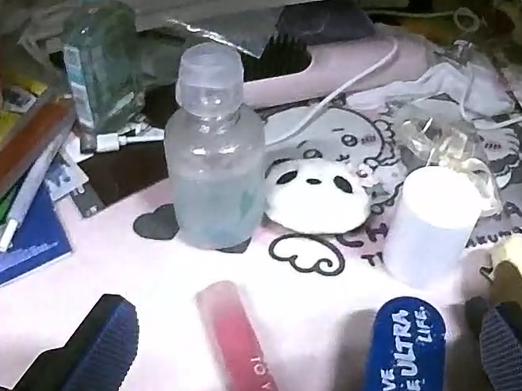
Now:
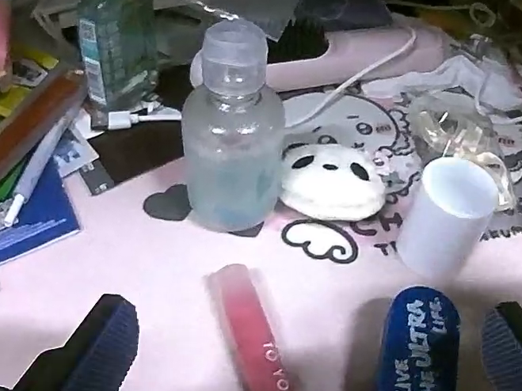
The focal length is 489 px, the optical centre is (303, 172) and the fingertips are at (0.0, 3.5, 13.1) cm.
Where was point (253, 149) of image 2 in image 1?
[234, 169]
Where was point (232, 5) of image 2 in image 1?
[215, 24]
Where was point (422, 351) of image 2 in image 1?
[408, 360]
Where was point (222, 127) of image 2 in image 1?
[204, 148]
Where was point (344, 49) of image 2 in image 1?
[326, 62]
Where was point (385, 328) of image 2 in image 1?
[371, 339]
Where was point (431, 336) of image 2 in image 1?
[416, 345]
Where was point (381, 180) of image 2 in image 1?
[365, 192]
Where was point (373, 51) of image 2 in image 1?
[356, 63]
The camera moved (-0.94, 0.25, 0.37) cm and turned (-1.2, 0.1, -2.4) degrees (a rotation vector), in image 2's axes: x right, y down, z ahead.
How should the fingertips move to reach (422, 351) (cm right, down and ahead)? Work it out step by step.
In image 1: (408, 360)
Lens distortion: too large to triangulate
Depth ≈ 18.7 cm
Right of the camera ≈ 4.9 cm
Down from the camera ≈ 7.3 cm
Offset = (right, down, depth) − fingertips = (4.9, 7.3, 18.7) − (0.0, 3.5, 13.1) = (4.9, 3.8, 5.6) cm
Between the fingers? no
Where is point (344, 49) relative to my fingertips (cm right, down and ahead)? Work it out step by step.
In image 1: (326, 62)
Lens distortion: small
Without the rotation = (326, 62) rotated by (1.2, -0.1, 2.4) degrees = (330, 52)
Parallax in x = 330 − 344 = -14 px
Pixels from centre = 330 − 303 = 27 px
Depth = (focal length × move right − pixels from centre × move ahead) ÷ parallax = (489 × (-0.94) − 27 × 0.37) ÷ (-14) = (-459.66 − 9.99) ÷ (-14) = -469.65 ÷ (-14) = 33.5 cm
Right of the camera ≈ 2.9 cm
Down from the camera ≈ -8.7 cm
Offset = (right, down, depth) − fingertips = (2.9, -8.7, 33.5) − (0.0, 3.5, 13.1) = (2.9, -12.2, 20.4) cm
Between the fingers? no
